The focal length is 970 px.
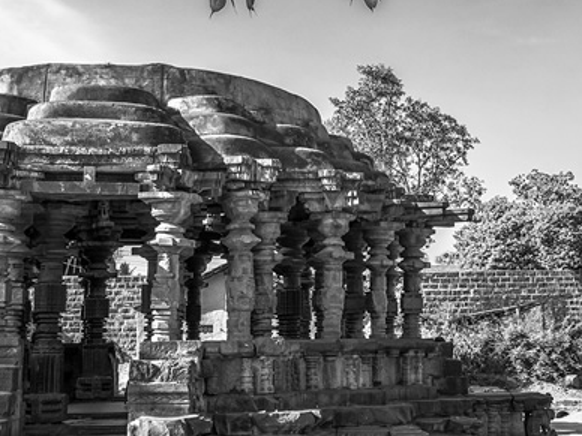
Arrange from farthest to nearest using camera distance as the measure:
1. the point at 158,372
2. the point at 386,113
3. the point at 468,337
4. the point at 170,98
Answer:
the point at 386,113, the point at 468,337, the point at 170,98, the point at 158,372

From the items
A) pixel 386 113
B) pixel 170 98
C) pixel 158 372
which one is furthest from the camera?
pixel 386 113

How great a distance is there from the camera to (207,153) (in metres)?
10.0

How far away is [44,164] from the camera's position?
356 inches

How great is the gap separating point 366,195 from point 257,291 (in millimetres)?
1873

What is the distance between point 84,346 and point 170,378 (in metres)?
5.37

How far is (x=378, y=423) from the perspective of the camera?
1015cm

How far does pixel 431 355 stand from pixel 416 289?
132 centimetres

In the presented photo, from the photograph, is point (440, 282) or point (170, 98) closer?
point (170, 98)

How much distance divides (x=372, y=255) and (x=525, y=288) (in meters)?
11.3

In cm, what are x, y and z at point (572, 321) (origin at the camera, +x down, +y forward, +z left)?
(246, 2274, -670)

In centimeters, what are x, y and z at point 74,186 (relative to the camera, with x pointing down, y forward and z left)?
(-30, 907, 197)

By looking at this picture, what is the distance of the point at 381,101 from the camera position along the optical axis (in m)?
30.5

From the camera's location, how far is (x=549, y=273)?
2323 centimetres

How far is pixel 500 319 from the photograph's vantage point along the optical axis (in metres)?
22.7

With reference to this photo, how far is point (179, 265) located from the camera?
30.3 ft

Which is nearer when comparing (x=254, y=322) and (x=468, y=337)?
(x=254, y=322)

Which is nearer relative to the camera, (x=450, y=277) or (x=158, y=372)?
(x=158, y=372)

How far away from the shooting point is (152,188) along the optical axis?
9096 mm

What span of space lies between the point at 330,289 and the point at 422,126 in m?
20.5

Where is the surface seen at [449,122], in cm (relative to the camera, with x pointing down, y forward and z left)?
(-311, 3093, -514)

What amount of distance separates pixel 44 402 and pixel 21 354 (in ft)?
7.99

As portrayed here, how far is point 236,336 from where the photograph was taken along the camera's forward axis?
32.4 ft
